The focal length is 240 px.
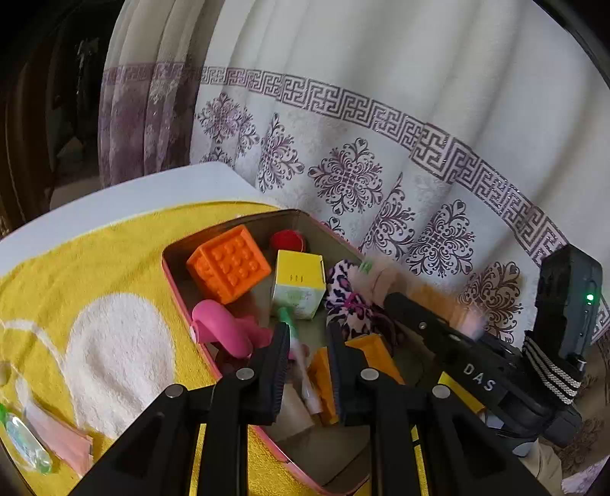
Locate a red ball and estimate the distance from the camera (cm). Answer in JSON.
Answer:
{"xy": [288, 241], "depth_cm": 27.2}

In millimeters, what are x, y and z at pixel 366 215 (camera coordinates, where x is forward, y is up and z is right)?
(389, 91, 100)

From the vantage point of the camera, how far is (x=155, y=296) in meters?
0.210

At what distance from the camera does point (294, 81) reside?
264 mm

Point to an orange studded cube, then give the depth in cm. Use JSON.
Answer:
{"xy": [229, 263], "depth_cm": 19.1}

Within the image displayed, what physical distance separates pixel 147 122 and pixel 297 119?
435 mm

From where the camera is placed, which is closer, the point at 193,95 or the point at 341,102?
the point at 341,102

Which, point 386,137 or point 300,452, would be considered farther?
point 386,137

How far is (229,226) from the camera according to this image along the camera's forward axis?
0.240 meters

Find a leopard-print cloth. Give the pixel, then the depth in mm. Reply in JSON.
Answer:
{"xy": [345, 294], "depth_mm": 220}

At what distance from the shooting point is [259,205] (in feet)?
1.220

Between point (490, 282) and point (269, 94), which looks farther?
point (269, 94)

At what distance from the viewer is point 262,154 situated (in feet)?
1.249

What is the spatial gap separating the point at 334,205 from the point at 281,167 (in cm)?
11.9

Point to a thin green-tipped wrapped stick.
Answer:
(296, 343)

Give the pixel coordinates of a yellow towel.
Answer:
(76, 267)

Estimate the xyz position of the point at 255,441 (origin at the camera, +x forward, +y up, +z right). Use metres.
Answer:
(0.144, -0.135, -0.042)

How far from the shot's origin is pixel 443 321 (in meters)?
0.129

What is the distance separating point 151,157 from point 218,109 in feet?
0.724

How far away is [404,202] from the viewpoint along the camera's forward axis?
24.1cm

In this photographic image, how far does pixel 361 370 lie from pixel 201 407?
0.059 m

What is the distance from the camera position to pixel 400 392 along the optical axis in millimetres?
65

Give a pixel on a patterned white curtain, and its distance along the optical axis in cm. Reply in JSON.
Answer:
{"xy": [381, 134], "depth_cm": 30.3}
